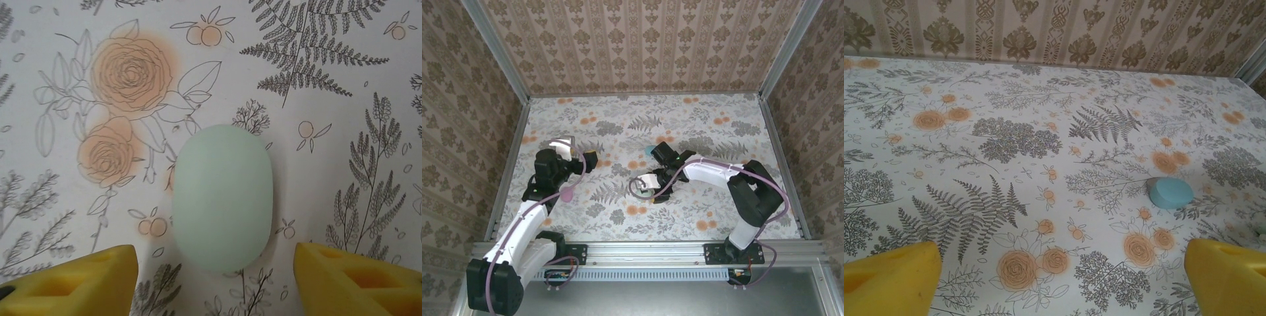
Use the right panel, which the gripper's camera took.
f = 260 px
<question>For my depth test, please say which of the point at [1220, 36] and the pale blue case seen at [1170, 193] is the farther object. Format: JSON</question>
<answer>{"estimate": "point at [1220, 36]"}</answer>
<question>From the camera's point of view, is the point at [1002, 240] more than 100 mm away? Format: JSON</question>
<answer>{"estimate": true}</answer>
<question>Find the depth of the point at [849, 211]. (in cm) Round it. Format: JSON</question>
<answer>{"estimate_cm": 26}</answer>
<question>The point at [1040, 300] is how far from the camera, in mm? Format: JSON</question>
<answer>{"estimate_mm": 246}</answer>
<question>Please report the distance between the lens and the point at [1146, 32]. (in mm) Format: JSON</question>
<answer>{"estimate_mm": 586}</answer>
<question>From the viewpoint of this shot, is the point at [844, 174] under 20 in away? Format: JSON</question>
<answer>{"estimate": true}</answer>
